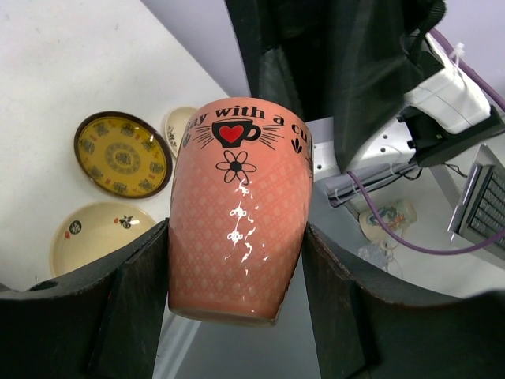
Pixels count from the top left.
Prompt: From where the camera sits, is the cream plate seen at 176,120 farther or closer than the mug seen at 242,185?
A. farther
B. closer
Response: A

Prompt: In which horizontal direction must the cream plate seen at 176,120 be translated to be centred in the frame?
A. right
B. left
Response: A

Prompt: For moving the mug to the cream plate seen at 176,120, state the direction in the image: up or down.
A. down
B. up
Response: B

